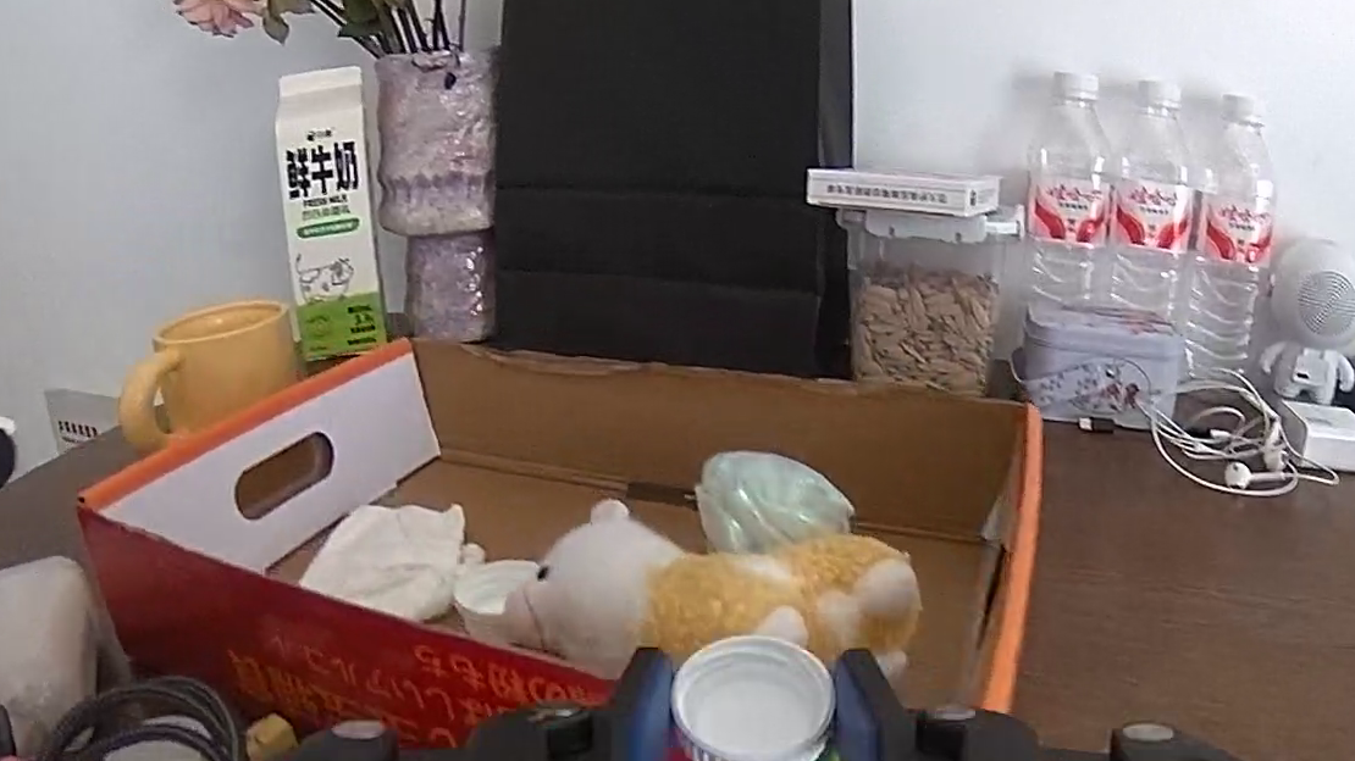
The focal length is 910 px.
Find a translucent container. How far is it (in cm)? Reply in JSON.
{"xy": [20, 664], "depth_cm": 23.0}
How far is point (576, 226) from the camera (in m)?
0.641
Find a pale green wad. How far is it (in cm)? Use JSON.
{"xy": [770, 499], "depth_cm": 33.2}
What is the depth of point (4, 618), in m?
0.249
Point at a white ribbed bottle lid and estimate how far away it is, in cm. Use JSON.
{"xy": [755, 712], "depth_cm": 11.8}
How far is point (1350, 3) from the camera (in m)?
0.509
